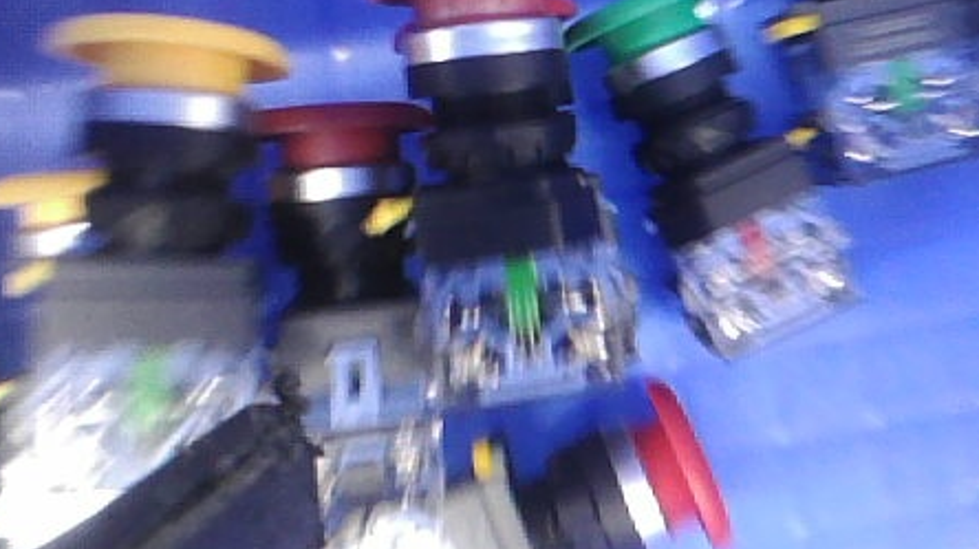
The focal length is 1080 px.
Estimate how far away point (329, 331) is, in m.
0.203
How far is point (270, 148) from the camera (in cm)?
20.8
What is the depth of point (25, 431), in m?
0.170
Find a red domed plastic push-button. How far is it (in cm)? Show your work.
Pixel: (669, 448)
Endpoints: (651, 481), (706, 458)
Size in the image = √((706 - 651)² + (481 - 458)²) = 60 px
True size ≈ 1.2 cm
Distance = focal length · true size / size in the image = 1080 · 1.2 / 60 = 21.6 cm
